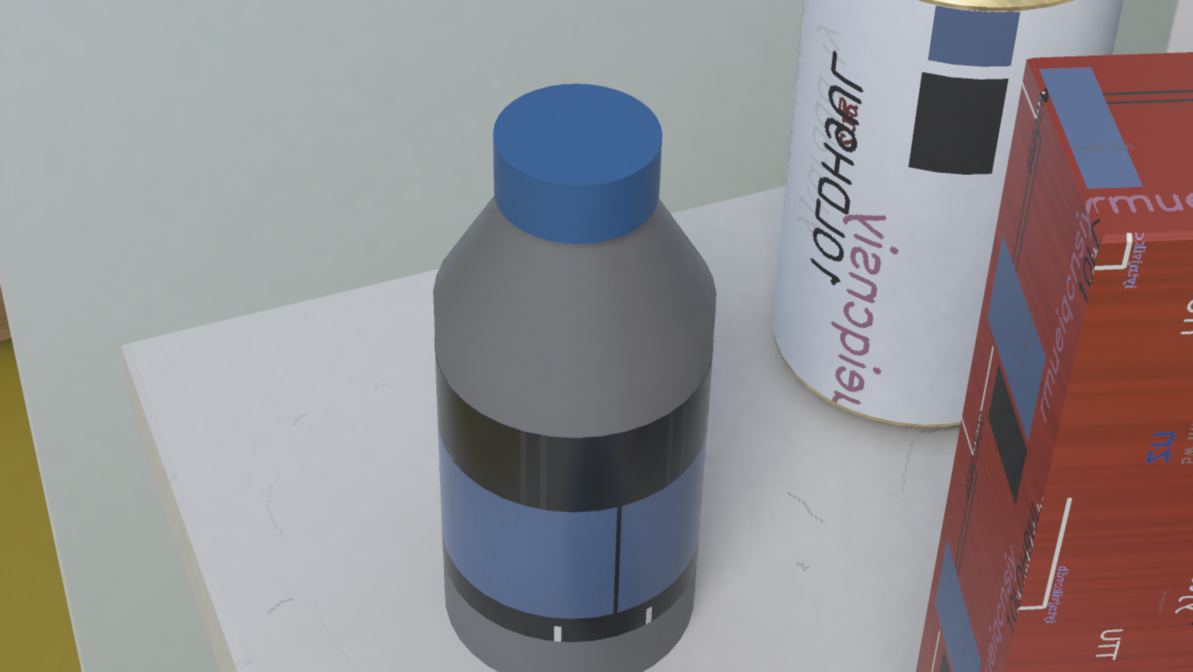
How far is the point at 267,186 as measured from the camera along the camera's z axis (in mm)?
816

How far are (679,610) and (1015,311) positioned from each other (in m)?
0.159

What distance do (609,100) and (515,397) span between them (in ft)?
0.185

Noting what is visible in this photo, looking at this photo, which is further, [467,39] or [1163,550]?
[467,39]

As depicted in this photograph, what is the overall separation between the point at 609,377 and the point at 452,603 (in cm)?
8.5

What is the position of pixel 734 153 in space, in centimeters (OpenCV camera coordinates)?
(5.6, -7.4, 89.5)

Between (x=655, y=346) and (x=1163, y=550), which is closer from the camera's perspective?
(x=1163, y=550)

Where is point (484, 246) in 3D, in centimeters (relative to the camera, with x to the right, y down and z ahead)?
(-2.0, -1.6, 40.3)

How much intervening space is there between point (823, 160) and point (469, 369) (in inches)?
4.31

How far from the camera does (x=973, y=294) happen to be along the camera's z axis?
0.482m

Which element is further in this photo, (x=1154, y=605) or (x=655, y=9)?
(x=655, y=9)

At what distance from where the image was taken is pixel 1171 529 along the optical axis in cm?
31.3

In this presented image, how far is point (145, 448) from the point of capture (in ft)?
1.758

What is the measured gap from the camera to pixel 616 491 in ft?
1.370

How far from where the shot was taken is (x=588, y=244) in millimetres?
393

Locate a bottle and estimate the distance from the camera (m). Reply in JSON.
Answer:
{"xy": [573, 395], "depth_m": 0.399}

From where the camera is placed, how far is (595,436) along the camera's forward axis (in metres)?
0.406

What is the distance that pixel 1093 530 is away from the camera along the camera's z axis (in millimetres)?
312
